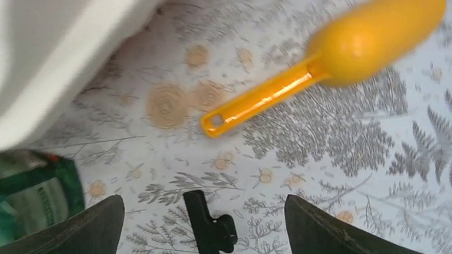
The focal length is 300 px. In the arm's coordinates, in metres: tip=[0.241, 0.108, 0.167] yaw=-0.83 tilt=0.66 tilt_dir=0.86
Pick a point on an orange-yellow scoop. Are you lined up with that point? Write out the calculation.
Orange-yellow scoop: at (361, 42)
Going straight down, the gripper lands at: (221, 149)
Gap right in the picture ≈ 0.111 m
Gap up in the picture ≈ 0.093 m
Picture right, in the arm's axes = (cos(yaw), sin(yaw)) = (cos(-0.83), sin(-0.83)) = (0.675, -0.738)
Picture up, in the arm's axes = (-sin(yaw), cos(yaw)) = (0.738, 0.675)
Move = gap right · picture right + gap up · picture up = 0.111 · (0.675, -0.738) + 0.093 · (0.738, 0.675) = (0.144, -0.019) m
Target = tip + move = (0.241, 0.108) + (0.144, -0.019) = (0.385, 0.089) m
Distance to move = √(0.144² + (-0.019)²) = 0.145 m
Lined up (within 0.02 m)? 0.145 ≥ 0.02, so no
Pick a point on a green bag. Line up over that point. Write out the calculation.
Green bag: at (19, 192)
Going straight down, the gripper lands at: (221, 149)
Gap right in the picture ≈ -0.160 m
Gap up in the picture ≈ -0.023 m
Picture right, in the arm's axes = (cos(yaw), sin(yaw)) = (cos(-0.83), sin(-0.83)) = (0.675, -0.738)
Picture up, in the arm's axes = (-sin(yaw), cos(yaw)) = (0.738, 0.675)
Move = gap right · picture right + gap up · picture up = -0.160 · (0.675, -0.738) + (-0.023) · (0.738, 0.675) = (-0.125, 0.103) m
Target = tip + move = (0.241, 0.108) + (-0.125, 0.103) = (0.116, 0.211) m
Distance to move = √((-0.125)² + 0.103²) = 0.162 m
Lined up already (within 0.02 m)? 0.162 ≥ 0.02, so no
